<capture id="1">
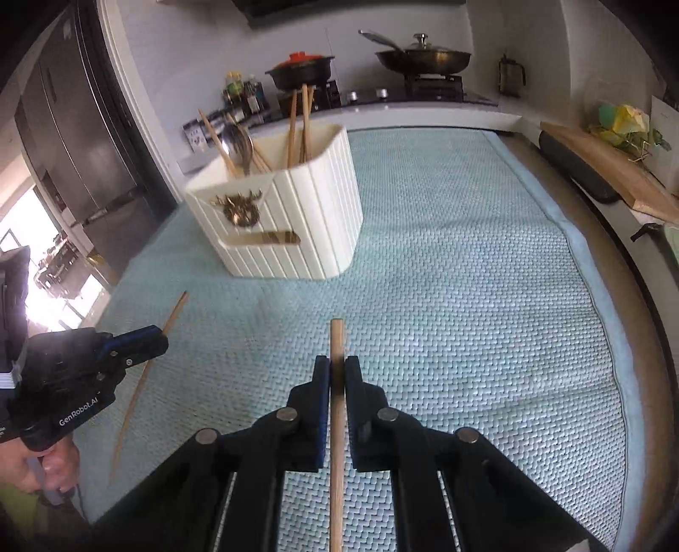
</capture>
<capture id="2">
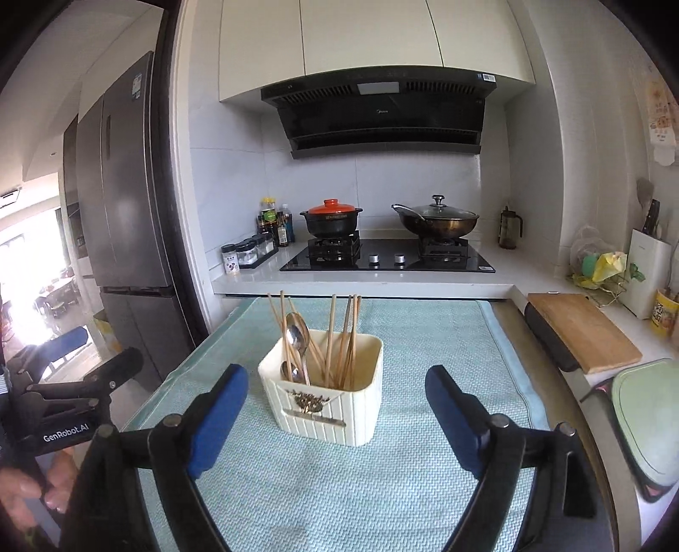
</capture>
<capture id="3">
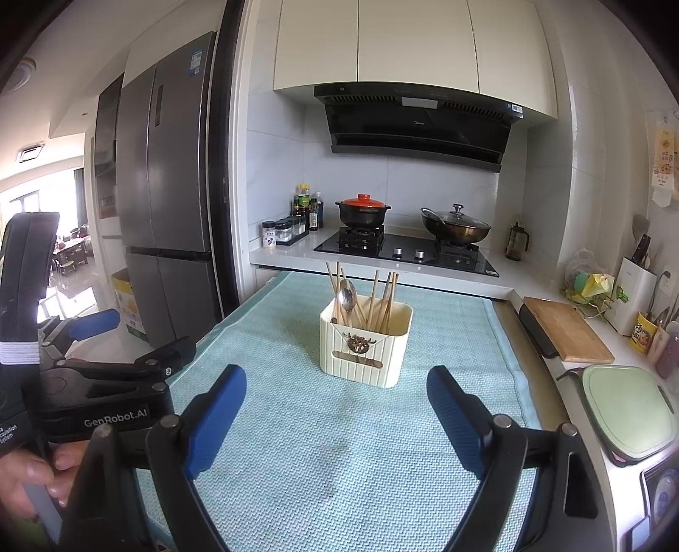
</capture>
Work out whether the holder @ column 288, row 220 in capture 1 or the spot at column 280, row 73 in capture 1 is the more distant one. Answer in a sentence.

Between the holder @ column 288, row 220 in capture 1 and the spot at column 280, row 73 in capture 1, the greater distance from the camera belongs to the spot at column 280, row 73 in capture 1.

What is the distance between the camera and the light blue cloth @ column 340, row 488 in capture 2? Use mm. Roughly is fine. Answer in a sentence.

The range from the camera to the light blue cloth @ column 340, row 488 in capture 2 is 275 millimetres.

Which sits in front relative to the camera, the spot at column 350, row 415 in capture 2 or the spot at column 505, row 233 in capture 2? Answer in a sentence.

From the camera's viewpoint, the closer of the spot at column 350, row 415 in capture 2 and the spot at column 505, row 233 in capture 2 is the spot at column 350, row 415 in capture 2.

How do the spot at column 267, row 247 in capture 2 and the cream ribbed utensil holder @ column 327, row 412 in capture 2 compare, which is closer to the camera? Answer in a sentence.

For the spot at column 267, row 247 in capture 2 versus the cream ribbed utensil holder @ column 327, row 412 in capture 2, closer to the camera is the cream ribbed utensil holder @ column 327, row 412 in capture 2.

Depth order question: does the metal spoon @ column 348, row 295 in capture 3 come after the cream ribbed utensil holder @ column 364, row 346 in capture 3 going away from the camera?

Yes

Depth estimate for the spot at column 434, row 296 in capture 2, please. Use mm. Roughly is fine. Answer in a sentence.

The spot at column 434, row 296 in capture 2 has a depth from the camera of 727 millimetres.

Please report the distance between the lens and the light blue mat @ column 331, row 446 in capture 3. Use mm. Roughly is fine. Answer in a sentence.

As far as I can tell, the light blue mat @ column 331, row 446 in capture 3 is 354 millimetres from the camera.

